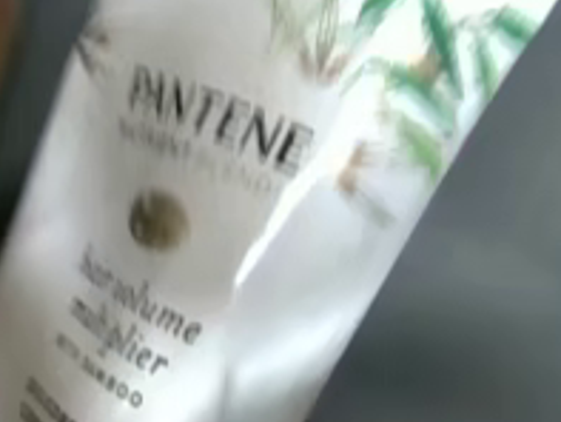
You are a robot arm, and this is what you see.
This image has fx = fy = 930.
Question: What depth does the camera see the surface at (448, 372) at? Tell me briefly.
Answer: The depth of the surface at (448, 372) is 157 mm.

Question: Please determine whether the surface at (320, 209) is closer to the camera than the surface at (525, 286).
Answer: Yes

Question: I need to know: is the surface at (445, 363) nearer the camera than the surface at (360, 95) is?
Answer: No

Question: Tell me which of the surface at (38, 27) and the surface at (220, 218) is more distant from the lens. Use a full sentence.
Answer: From the camera's viewpoint, the farther of the surface at (38, 27) and the surface at (220, 218) is the surface at (38, 27).

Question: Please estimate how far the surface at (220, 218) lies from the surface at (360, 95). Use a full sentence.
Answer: distance from the surface at (220, 218) to the surface at (360, 95) is roughly 25 mm

